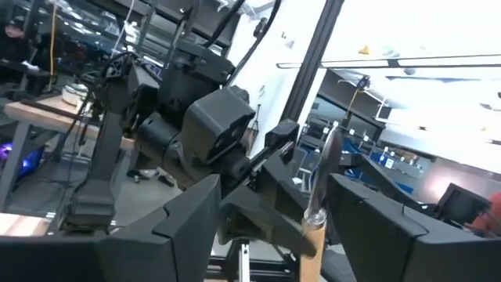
Along the gripper's own axes, the trowel seen at [313, 236] is offset from the fingertips by 3.5 centimeters to the right, 7.2 centimeters down and 5.5 centimeters forward.
